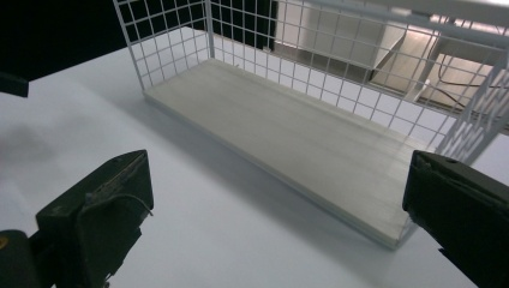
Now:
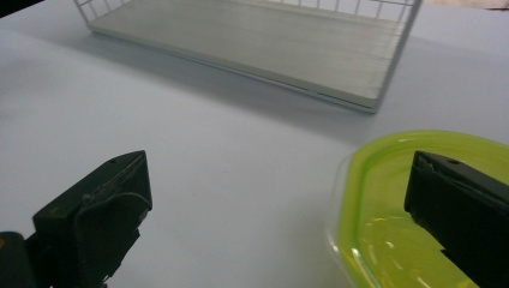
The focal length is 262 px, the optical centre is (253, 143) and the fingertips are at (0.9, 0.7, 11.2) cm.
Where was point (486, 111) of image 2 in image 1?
out of view
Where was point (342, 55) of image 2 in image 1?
[370, 178]
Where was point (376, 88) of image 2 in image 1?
[400, 226]
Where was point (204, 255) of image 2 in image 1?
out of view
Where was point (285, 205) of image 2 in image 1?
out of view
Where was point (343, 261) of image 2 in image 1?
out of view
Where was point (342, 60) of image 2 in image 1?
[370, 184]
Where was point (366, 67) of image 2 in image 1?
[392, 198]
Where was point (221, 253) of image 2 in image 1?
out of view
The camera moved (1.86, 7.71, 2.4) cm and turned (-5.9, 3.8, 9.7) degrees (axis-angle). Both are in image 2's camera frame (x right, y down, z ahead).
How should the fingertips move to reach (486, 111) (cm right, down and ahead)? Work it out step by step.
In image 1: out of view, so can't triangulate
Depth by eye ≈ 22.2 cm
Right of the camera ≈ 20.0 cm
Down from the camera ≈ -2.8 cm
From the fingertips = (right, down, depth) - fingertips = (20.0, -2.8, 22.2) - (0.9, 0.7, 11.2) = (19.1, -3.5, 11.0) cm
If I closed now, would that point be between the fingertips? no
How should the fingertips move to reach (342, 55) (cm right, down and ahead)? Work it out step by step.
In image 1: (370, 178)
Lens distortion: small
Without the rotation = (370, 178) rotated by (5.9, -3.8, -9.7) degrees = (351, 132)
Disparity in y = 132 - 55 = 77 px
Pixels from centre = 132 - 143 = -11 px
Depth = (focal length × move down - pixels from centre × move ahead) / disparity = (262 × 7.71 - (-11) × 2.4) / 77 = (2020.02 - (-26.4)) / 77 = 2046.42 / 77 = 26.6 cm
Right of the camera = (x - centre x) × depth / focal length = (342 - 253) × 26.6 / 262 = 9.0 cm
Down from the camera = (y - centre y) × depth / focal length = (55 - 143) × 26.6 / 262 = -8.9 cm
From the fingertips = (right, down, depth) - fingertips = (9.0, -8.9, 26.6) - (0.9, 0.7, 11.2) = (8.1, -9.6, 15.4) cm
If I closed now, would that point be between the fingertips? no
